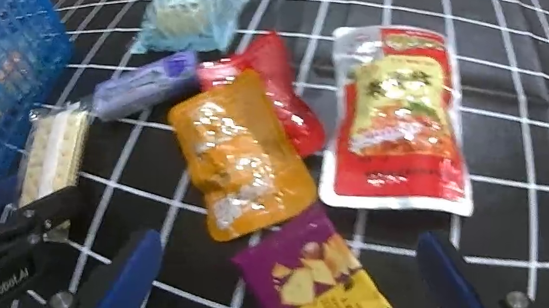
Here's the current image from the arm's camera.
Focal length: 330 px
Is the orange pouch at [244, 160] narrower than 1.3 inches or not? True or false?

False

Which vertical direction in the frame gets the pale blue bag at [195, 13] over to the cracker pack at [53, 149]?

Down

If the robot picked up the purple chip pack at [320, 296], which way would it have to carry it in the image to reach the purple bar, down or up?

Up

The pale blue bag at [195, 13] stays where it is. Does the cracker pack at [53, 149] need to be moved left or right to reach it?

Right

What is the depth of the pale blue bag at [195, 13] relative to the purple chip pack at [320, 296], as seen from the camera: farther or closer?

Farther

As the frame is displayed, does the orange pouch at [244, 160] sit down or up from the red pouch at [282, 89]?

Down

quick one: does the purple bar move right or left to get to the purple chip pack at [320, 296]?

Right

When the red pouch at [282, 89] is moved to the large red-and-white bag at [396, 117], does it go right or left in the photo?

Right

